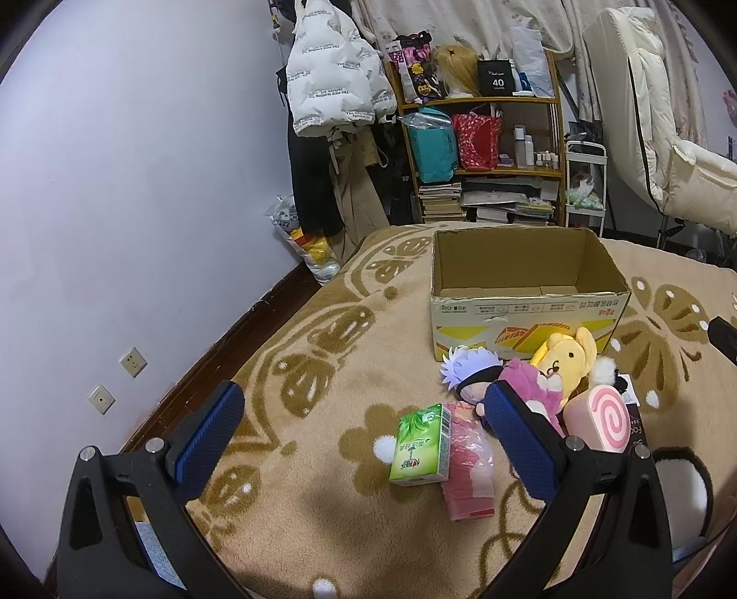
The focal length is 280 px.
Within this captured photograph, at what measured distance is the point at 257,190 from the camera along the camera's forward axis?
1167mm

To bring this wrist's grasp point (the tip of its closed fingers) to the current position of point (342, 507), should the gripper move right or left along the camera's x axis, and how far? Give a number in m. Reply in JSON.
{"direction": "left", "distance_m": 0.021}

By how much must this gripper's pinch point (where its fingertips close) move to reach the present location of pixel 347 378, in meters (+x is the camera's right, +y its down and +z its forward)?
(-0.023, 0.068, 0.235)

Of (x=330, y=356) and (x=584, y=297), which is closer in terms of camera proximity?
(x=584, y=297)

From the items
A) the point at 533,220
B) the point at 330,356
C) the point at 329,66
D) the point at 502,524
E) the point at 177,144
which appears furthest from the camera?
the point at 533,220

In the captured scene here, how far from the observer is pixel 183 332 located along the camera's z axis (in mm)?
971

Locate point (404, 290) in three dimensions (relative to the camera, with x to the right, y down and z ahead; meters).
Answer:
(0.068, -0.018, 0.475)

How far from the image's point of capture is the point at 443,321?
302 millimetres

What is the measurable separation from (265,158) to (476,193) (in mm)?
998

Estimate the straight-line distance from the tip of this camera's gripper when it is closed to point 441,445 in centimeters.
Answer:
15.2

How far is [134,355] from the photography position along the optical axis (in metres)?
0.779

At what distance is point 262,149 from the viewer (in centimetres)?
113.9

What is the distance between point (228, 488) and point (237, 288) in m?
1.053

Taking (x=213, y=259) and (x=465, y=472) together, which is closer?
(x=465, y=472)

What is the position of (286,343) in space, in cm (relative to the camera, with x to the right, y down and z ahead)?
(-13.1, 7.3, 46.5)

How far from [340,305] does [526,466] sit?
45.6 centimetres

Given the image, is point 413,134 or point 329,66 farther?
point 413,134

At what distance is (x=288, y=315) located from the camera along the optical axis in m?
1.418

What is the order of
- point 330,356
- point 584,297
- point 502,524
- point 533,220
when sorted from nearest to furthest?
point 502,524 → point 584,297 → point 330,356 → point 533,220

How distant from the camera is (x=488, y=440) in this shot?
0.253 meters

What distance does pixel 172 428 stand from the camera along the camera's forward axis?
0.870 meters

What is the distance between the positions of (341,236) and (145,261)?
33.94 inches

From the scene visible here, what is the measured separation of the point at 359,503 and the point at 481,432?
143mm

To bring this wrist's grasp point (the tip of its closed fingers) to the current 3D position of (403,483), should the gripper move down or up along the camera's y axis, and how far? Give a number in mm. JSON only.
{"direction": "down", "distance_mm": 139}

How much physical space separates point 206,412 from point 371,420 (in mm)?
260

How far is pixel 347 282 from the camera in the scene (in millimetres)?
584

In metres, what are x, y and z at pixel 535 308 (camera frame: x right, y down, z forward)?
(0.179, 0.008, 0.259)
